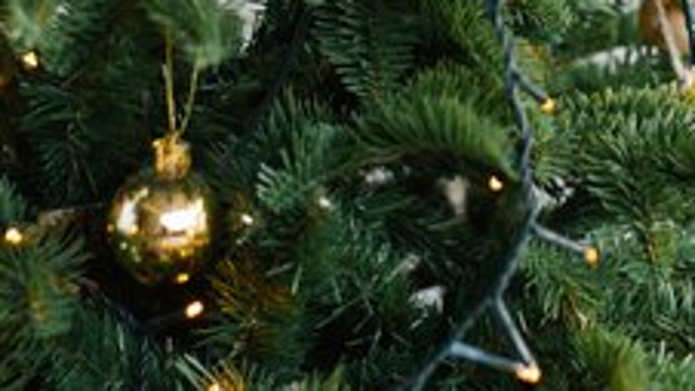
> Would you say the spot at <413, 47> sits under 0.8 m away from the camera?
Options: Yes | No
No
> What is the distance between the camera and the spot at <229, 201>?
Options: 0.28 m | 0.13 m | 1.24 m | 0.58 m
1.24 m
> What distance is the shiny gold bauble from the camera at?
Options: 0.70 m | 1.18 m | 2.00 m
1.18 m
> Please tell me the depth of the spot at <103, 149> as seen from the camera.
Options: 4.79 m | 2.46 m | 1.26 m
1.26 m
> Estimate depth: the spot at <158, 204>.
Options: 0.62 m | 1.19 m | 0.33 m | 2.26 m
1.19 m
